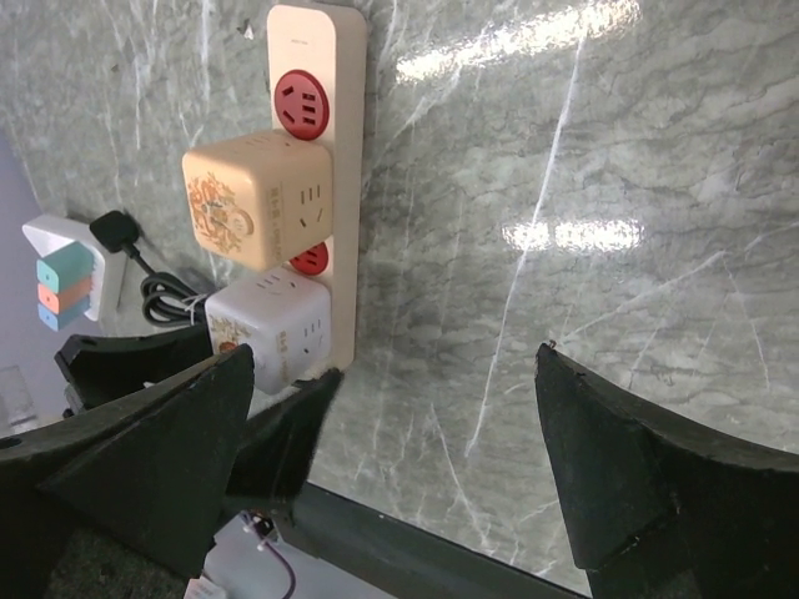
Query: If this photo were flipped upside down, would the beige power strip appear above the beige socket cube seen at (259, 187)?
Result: no
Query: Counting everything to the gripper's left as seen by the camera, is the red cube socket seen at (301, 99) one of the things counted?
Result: yes
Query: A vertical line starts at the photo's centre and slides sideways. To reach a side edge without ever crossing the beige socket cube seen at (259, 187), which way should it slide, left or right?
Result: right
